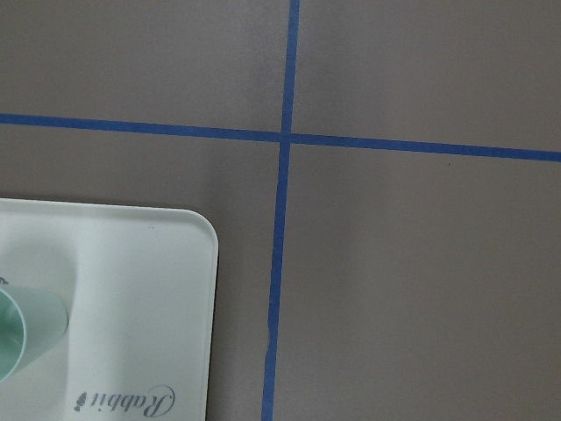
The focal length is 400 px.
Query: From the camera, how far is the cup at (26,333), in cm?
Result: 29.4 cm
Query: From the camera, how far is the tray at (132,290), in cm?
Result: 37.3 cm
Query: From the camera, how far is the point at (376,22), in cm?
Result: 41.6 cm
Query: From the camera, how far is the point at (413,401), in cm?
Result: 37.1 cm
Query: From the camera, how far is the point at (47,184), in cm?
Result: 38.7 cm
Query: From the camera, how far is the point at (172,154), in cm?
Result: 39.3 cm
